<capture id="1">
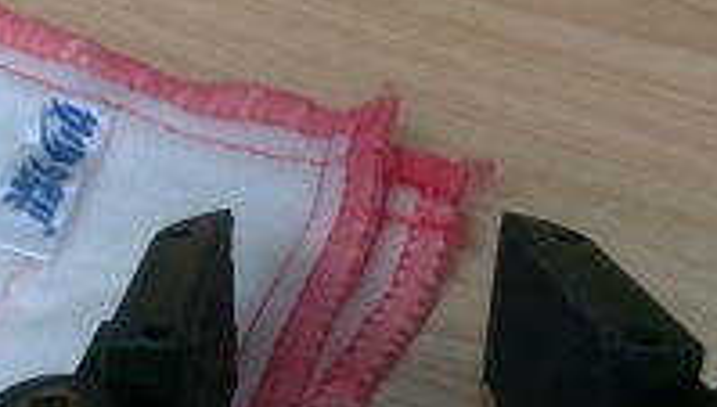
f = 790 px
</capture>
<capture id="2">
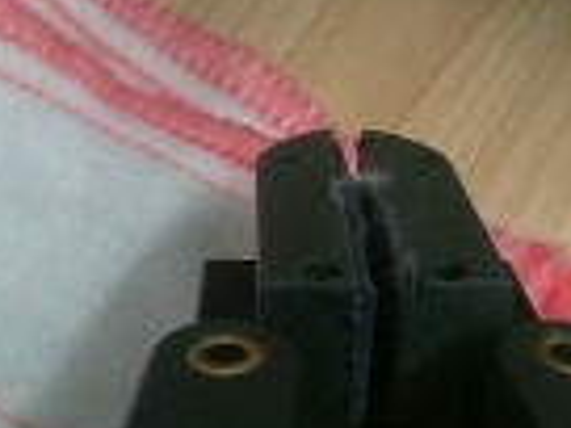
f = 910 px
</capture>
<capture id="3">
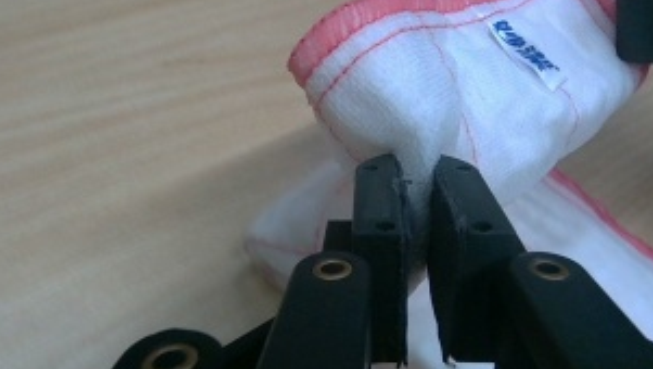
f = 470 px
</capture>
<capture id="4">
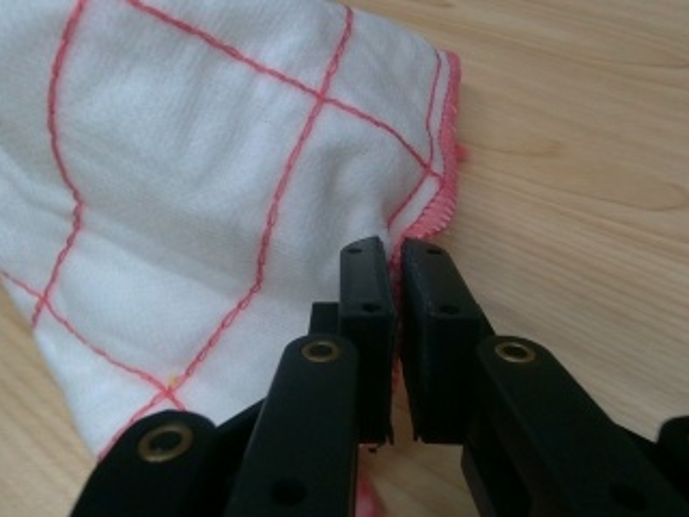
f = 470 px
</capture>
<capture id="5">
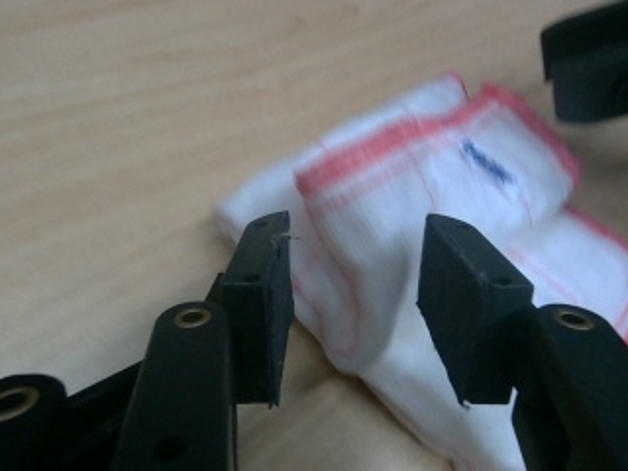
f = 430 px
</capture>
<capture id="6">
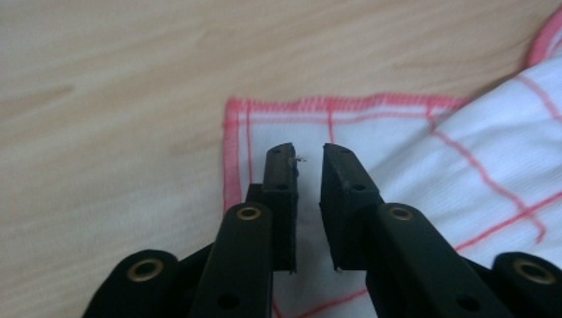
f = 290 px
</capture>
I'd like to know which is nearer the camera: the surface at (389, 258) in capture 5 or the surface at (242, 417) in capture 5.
The surface at (389, 258) in capture 5
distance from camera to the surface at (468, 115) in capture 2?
Approximately 14.4 centimeters
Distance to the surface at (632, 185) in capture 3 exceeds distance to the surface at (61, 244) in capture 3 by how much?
Approximately 5.3 centimeters
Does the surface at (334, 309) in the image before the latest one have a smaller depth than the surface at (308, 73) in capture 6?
Yes
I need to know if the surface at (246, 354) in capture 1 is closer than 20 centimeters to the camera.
Yes
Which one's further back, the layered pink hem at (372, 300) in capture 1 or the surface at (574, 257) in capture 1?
The layered pink hem at (372, 300) in capture 1
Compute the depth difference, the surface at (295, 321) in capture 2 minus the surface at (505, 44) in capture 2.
Approximately -7.4 centimeters
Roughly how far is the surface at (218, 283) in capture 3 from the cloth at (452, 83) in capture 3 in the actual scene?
Approximately 10.5 centimeters
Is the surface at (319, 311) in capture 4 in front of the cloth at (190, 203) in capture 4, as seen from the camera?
Yes
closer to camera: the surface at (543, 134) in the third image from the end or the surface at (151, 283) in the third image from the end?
The surface at (151, 283) in the third image from the end
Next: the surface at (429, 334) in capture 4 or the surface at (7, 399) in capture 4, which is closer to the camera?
The surface at (429, 334) in capture 4
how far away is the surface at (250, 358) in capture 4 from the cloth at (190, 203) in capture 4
Approximately 4.4 centimeters
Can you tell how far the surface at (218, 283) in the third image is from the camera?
Approximately 16.2 centimeters
